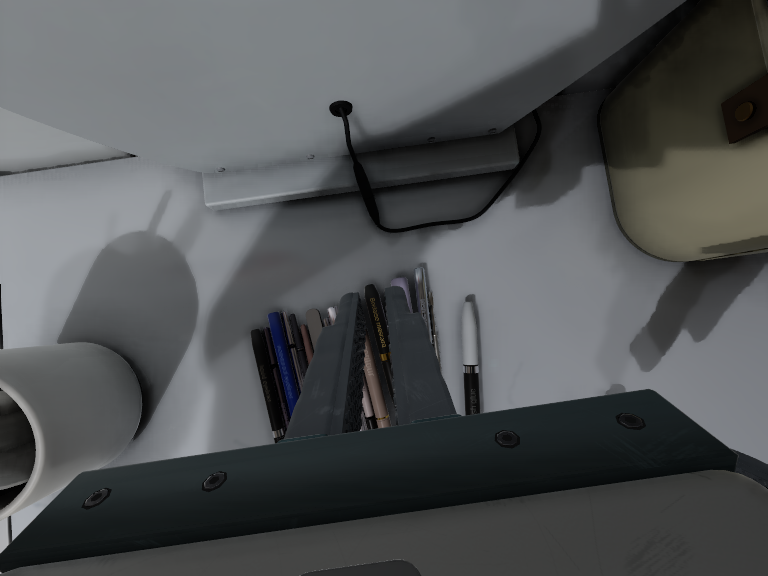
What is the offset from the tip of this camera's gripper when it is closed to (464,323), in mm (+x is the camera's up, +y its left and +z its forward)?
(-17, -72, 79)

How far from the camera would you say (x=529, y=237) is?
11.80 inches

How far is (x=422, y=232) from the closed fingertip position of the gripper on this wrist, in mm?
120

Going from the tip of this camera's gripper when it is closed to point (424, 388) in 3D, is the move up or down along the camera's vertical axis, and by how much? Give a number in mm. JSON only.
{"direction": "down", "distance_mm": 18}

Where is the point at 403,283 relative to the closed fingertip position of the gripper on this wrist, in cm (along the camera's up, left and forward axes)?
(1.6, -2.2, 7.9)

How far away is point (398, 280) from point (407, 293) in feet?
0.043

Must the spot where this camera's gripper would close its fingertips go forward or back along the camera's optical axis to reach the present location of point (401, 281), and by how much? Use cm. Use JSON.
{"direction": "forward", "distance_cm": 7.9}

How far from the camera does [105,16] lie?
0.144 m

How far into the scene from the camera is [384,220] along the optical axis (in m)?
0.305

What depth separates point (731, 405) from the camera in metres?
0.284

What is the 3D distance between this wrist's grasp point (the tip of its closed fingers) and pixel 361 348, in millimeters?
47

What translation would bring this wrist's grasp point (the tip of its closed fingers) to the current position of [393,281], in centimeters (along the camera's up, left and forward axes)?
(1.8, -1.3, 8.1)

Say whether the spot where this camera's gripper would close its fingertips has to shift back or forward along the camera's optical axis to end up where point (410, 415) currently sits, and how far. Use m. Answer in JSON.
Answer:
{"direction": "back", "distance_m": 0.114}

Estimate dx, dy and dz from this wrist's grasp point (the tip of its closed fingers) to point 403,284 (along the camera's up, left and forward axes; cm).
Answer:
(1.5, -2.2, 7.9)

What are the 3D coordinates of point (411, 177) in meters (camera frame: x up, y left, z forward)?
(0.093, -0.023, 0.292)

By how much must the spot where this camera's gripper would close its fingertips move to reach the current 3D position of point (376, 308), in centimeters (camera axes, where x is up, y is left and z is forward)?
(-0.5, 0.1, 8.0)

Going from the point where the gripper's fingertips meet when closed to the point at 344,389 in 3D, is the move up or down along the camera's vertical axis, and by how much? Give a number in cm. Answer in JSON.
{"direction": "down", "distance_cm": 2.1}

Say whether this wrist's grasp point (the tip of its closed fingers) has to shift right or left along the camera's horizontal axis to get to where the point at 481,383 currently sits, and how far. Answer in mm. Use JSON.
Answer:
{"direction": "right", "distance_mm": 88}
